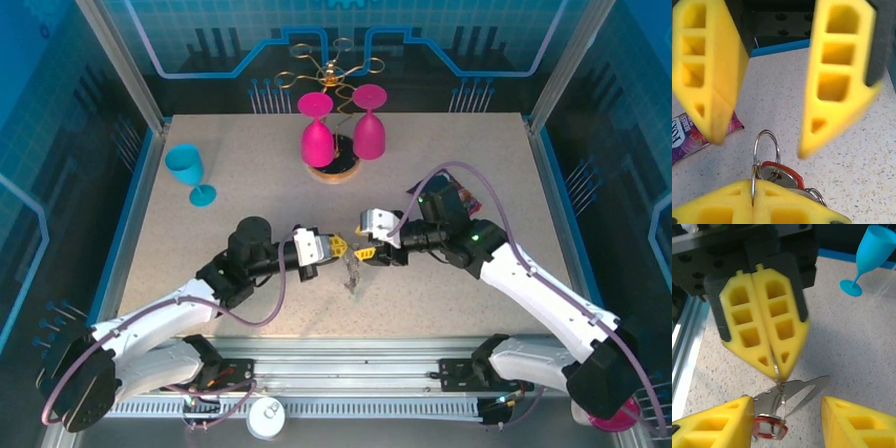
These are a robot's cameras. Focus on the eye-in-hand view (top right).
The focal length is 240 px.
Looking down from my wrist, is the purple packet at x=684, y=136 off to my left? yes
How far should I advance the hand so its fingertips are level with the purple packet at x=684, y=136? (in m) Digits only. 0.314
